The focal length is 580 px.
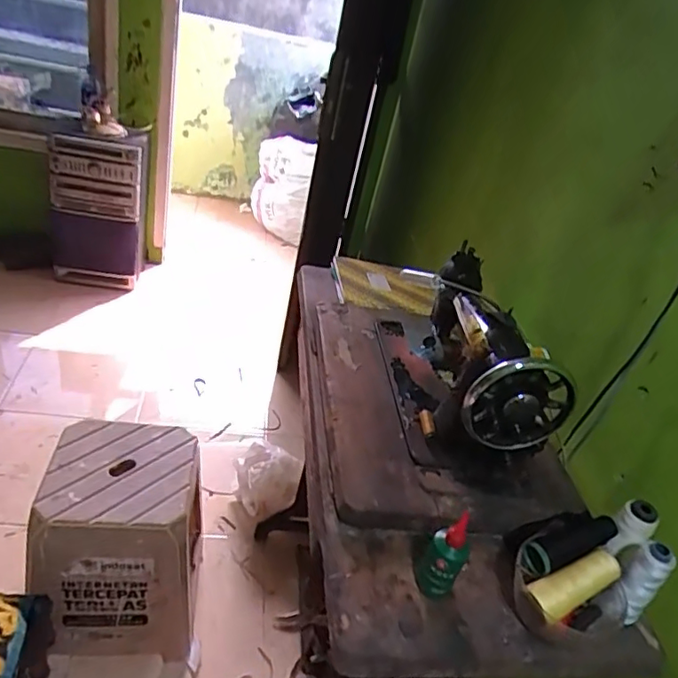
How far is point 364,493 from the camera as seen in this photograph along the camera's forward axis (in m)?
0.741

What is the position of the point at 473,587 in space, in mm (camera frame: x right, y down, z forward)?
(158, 293, 681)

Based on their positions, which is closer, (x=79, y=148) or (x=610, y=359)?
(x=610, y=359)

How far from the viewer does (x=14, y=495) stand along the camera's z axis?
1494 millimetres

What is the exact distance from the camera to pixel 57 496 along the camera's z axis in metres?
1.064

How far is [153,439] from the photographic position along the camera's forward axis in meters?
1.214

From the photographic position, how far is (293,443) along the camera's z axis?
195.7cm

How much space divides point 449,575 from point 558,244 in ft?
2.575

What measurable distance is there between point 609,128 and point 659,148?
27.9 cm

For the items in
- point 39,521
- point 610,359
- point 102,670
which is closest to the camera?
point 610,359

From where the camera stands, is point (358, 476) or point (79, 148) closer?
point (358, 476)

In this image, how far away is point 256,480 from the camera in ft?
5.138

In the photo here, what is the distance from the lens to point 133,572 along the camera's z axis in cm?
110.5

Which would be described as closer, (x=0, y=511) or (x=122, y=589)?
(x=122, y=589)

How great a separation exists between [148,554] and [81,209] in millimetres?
1759

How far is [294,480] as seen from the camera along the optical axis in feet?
5.446

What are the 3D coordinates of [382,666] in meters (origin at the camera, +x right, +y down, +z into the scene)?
(0.046, 0.340, 0.601)

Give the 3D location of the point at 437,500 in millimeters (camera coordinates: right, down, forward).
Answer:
(131, 214, 765)

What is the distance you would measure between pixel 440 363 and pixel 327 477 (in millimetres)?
394

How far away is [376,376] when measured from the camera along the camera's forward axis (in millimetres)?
957

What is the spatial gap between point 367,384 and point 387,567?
1.017ft

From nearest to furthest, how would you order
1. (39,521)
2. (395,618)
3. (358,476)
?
1. (395,618)
2. (358,476)
3. (39,521)

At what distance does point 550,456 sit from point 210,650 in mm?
921
